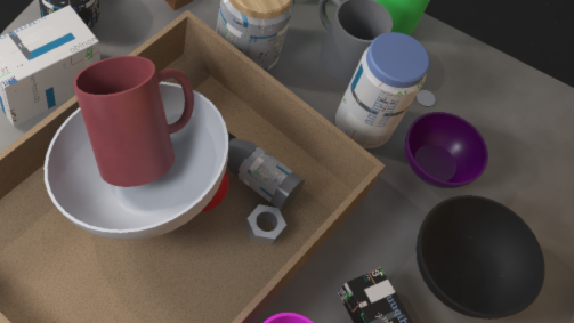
Q1. How far is the nut at pixel column 269, row 216 from the bowl at pixel column 479, row 258, in cm?
A1. 25.1 cm.

Q2. Looking at this photo, what's the depth of the box at pixel column 38, row 63, in cm?
A2. 78.3 cm.

Q3. What's the camera's distance to point column 113, row 212, in cm?
A3. 74.6 cm.

Q4. Let me know the depth of the bowl at pixel column 479, row 258. Measure in cm.
A4. 85.8 cm.

Q5. How far from the box at pixel column 38, row 63 is point column 479, row 250, in cm?
A5. 54.7 cm.

Q6. Distance of point column 34, row 31 from the lens, in cm?
A6. 80.3 cm.

Q7. camera to the nut at pixel column 269, row 216 distance pls
Measure in cm.
A7. 82.0 cm.

